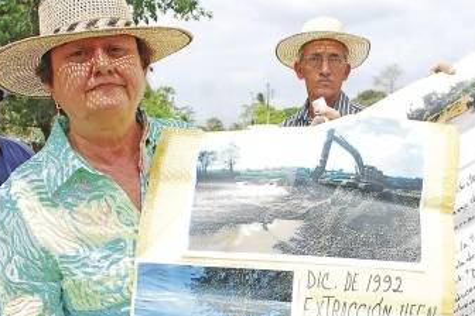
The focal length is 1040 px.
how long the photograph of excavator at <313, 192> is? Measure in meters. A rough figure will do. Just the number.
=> 0.4
